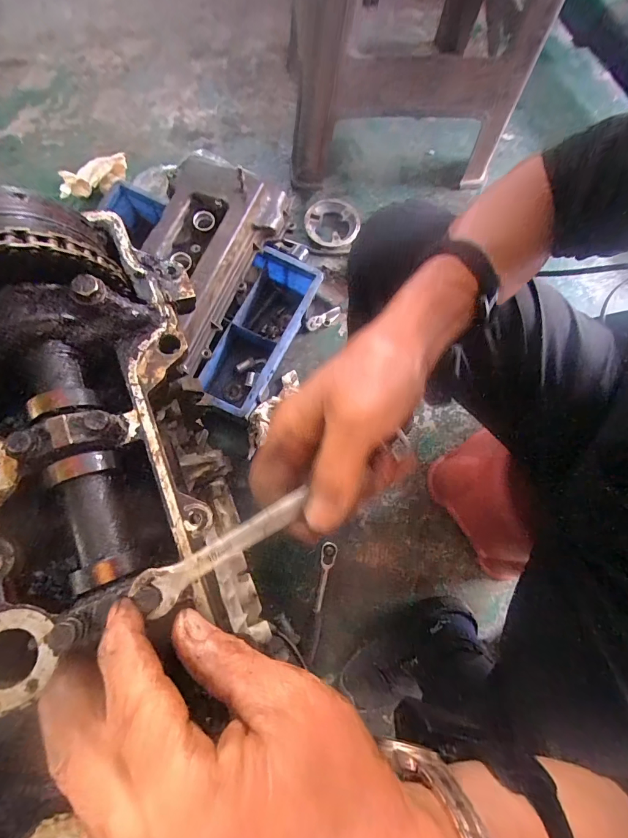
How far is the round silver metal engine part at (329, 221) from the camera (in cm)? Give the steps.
Edge pixels: (303, 223), (361, 223)
Physical size ~ 13.0 cm
Size in pixels = 361 - 303 = 58 px
Focal length ~ 380 px
Distance from the camera = focal length * physical size / size in pixels = 380 * 13.0 / 58 = 85.2 cm
